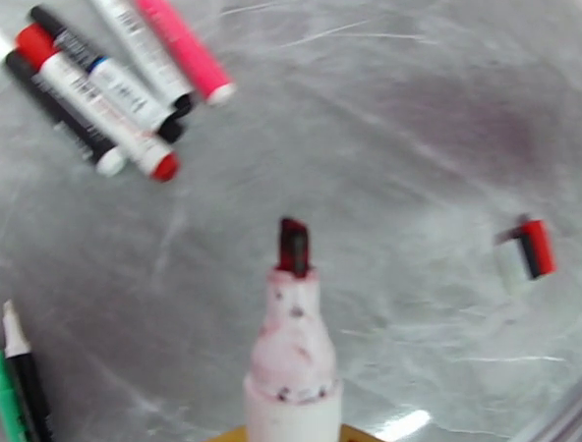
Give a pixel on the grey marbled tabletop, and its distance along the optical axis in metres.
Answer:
[423,126], 0.256 metres

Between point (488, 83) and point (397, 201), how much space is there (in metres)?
0.147

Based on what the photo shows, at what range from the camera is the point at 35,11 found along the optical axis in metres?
0.196

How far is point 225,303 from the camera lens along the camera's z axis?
7.80 inches

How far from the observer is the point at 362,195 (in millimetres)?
231

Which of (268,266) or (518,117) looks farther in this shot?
(518,117)

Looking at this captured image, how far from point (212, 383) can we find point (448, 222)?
16.6 centimetres

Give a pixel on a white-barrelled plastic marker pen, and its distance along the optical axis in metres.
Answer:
(293, 410), 0.053 metres

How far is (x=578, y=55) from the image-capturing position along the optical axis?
0.359 metres

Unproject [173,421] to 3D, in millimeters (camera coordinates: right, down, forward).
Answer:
(-57, 97, 176)

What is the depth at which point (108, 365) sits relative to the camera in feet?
0.576

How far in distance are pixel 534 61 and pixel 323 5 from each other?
0.217 m

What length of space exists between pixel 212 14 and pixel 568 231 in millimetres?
309

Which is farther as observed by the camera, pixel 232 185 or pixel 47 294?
pixel 232 185

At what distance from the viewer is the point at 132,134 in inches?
7.55

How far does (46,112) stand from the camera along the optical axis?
188mm

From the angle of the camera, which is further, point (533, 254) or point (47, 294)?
point (533, 254)

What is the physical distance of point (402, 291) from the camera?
22.2 cm

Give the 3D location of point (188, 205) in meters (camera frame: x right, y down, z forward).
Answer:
(-0.052, -0.008, 0.206)
